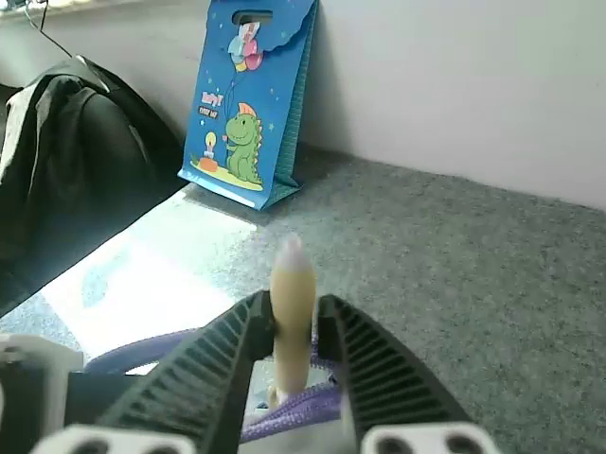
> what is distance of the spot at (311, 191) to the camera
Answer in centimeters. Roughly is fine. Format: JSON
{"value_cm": 58}
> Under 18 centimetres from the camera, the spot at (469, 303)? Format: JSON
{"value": false}
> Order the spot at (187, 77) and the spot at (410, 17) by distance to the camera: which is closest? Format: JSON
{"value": "spot at (410, 17)"}
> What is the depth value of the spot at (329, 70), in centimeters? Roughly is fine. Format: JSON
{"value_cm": 55}
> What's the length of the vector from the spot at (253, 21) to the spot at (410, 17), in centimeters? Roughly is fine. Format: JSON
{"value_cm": 22}
